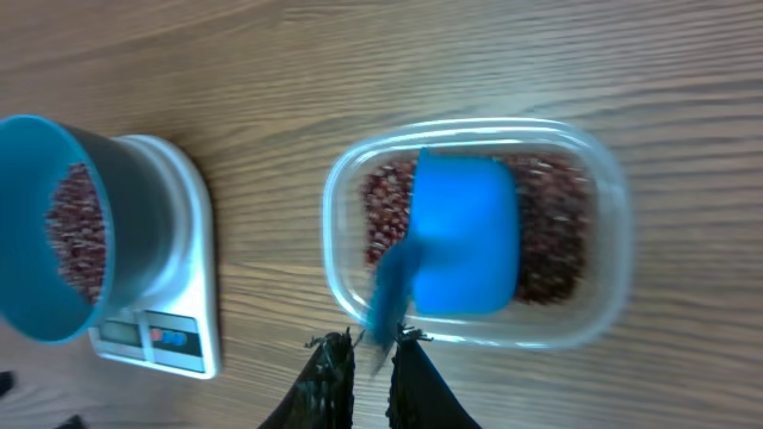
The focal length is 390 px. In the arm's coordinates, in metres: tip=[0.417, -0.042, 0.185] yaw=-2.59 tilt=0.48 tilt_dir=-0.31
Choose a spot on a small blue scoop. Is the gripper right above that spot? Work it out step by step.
Small blue scoop: pixel (475, 231)
Where the gripper would land: (465, 243)
Gap right in the picture ≈ 0.012 m
Gap up in the picture ≈ 0.018 m
Picture right, in the arm's axes = (cos(yaw), sin(yaw)) = (cos(-2.59), sin(-2.59)) = (-0.852, -0.524)
Picture up, in the arm's axes = (-sin(yaw), cos(yaw)) = (0.524, -0.852)
Move = gap right × picture right + gap up × picture up = 0.012 × (-0.852, -0.524) + 0.018 × (0.524, -0.852) = (-0.001, -0.022) m
Goal = tip + move = (0.417, -0.042) + (-0.001, -0.022) = (0.416, -0.064) m
Distance to move = √((-0.001)² + (-0.022)²) = 0.022 m
Lined up (within 0.02 m)? 0.022 ≥ 0.02, so no
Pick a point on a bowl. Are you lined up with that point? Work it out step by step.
Bowl: pixel (563, 325)
Where the gripper would land: (465, 243)
Gap right in the picture ≈ 0.057 m
Gap up in the picture ≈ -0.030 m
Picture right, in the arm's axes = (cos(yaw), sin(yaw)) = (cos(-2.59), sin(-2.59)) = (-0.852, -0.524)
Picture up, in the arm's axes = (-sin(yaw), cos(yaw)) = (0.524, -0.852)
Move = gap right × picture right + gap up × picture up = 0.057 × (-0.852, -0.524) + (-0.030) × (0.524, -0.852) = (-0.064, -0.004) m
Goal = tip + move = (0.417, -0.042) + (-0.064, -0.004) = (0.353, -0.046) m
Distance to move = √((-0.064)² + (-0.004)²) = 0.064 m
Lined up (within 0.02 m)? 0.064 ≥ 0.02, so no
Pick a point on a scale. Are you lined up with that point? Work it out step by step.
Scale: pixel (160, 335)
Where the gripper would land: (465, 243)
Gap right in the picture ≈ -0.277 m
Gap up in the picture ≈ -0.101 m
Picture right, in the arm's axes = (cos(yaw), sin(yaw)) = (cos(-2.59), sin(-2.59)) = (-0.852, -0.524)
Picture up, in the arm's axes = (-sin(yaw), cos(yaw)) = (0.524, -0.852)
Move = gap right × picture right + gap up × picture up = -0.277 × (-0.852, -0.524) + (-0.101) × (0.524, -0.852) = (0.183, 0.231) m
Goal = tip + move = (0.417, -0.042) + (0.183, 0.231) = (0.600, 0.189) m
Distance to move = √(0.183² + 0.231²) = 0.295 m
Lined up (within 0.02 m)? 0.295 ≥ 0.02, so no
